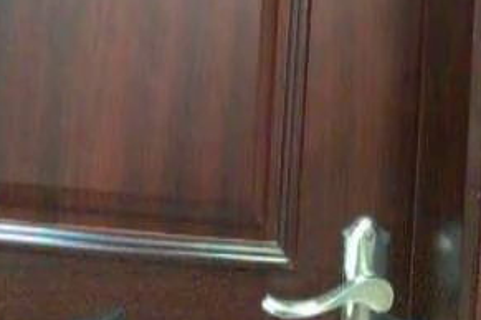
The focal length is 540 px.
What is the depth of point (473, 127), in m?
0.433
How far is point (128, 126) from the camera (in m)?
0.512
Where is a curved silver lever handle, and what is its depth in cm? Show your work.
Position in the image: (371, 291)
Edges: (263, 304), (393, 293)
Span in the image = √((393 - 263)² + (304 - 293)²) = 130 px
Actual span ≈ 12.4 cm
Depth = focal length × actual span / span in the image = 540 × 12.4 / 130 = 51.5 cm
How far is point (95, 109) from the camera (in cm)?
51.1
